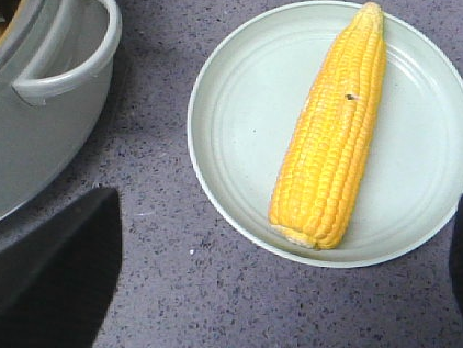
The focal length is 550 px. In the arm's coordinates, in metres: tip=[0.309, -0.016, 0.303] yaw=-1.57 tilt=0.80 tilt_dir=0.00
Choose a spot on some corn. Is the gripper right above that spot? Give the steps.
Corn: pixel (322, 170)
Spot straight below the gripper: (279, 307)
Gap right in the picture ~ 0.023 m
Gap up in the picture ~ 0.073 m
Picture right, in the arm's axes = (cos(yaw), sin(yaw)) = (cos(-1.57), sin(-1.57)) = (0.001, -1.000)
Picture up, in the arm's axes = (-sin(yaw), cos(yaw)) = (1.000, 0.001)
Move = gap right * picture right + gap up * picture up = 0.023 * (0.001, -1.000) + 0.073 * (1.000, 0.001) = (0.073, -0.023) m
Target = tip + move = (0.309, -0.016) + (0.073, -0.023) = (0.382, -0.039) m
Length of the move = sqrt(0.073**2 + (-0.023)**2) = 0.077 m
Lined up (within 0.02 m)? 0.077 >= 0.02, so no
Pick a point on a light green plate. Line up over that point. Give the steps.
Light green plate: pixel (253, 82)
Spot straight below the gripper: (279, 307)
Gap right in the picture ~ -0.022 m
Gap up in the picture ~ 0.151 m
Picture right, in the arm's axes = (cos(yaw), sin(yaw)) = (cos(-1.57), sin(-1.57)) = (0.001, -1.000)
Picture up, in the arm's axes = (-sin(yaw), cos(yaw)) = (1.000, 0.001)
Move = gap right * picture right + gap up * picture up = -0.022 * (0.001, -1.000) + 0.151 * (1.000, 0.001) = (0.151, 0.022) m
Target = tip + move = (0.309, -0.016) + (0.151, 0.022) = (0.460, 0.006) m
Length of the move = sqrt(0.151**2 + 0.022**2) = 0.153 m
Already lined up (within 0.02 m)? 0.153 >= 0.02, so no
